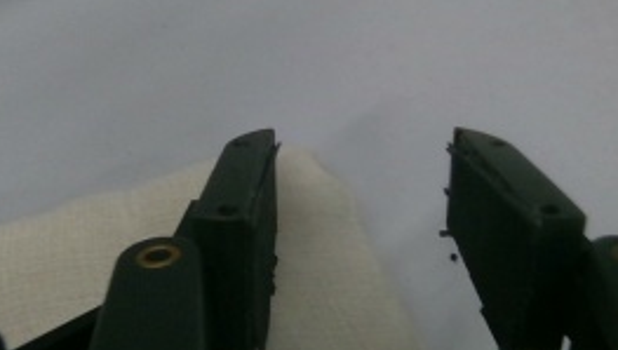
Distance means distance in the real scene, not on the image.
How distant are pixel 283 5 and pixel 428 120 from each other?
0.057 metres

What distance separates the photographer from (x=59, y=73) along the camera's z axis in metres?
0.143

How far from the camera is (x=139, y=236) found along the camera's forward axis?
0.388 feet

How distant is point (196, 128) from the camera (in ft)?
0.459

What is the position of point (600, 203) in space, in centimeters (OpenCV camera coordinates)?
(7.9, 0.8, 13.9)

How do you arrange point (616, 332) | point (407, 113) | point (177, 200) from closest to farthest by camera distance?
point (616, 332), point (177, 200), point (407, 113)

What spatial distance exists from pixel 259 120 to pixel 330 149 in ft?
0.069

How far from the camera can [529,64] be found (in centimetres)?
15.3

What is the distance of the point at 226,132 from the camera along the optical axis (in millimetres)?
140

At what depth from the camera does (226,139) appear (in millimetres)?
139

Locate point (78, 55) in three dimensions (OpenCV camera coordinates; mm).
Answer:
(-67, -35, 146)

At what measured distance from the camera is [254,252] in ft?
0.251

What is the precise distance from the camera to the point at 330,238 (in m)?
0.130

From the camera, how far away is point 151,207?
0.126 meters

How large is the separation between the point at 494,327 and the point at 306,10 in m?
0.108

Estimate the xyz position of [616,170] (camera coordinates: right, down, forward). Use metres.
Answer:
(0.086, -0.001, 0.142)

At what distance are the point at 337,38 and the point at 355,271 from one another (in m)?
0.070

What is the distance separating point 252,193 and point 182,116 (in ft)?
0.226

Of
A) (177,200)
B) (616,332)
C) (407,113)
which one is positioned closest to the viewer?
(616,332)

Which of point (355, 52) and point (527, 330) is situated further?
point (355, 52)

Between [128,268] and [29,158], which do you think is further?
[29,158]

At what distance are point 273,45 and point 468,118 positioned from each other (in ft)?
0.200

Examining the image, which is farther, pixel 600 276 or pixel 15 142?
pixel 15 142
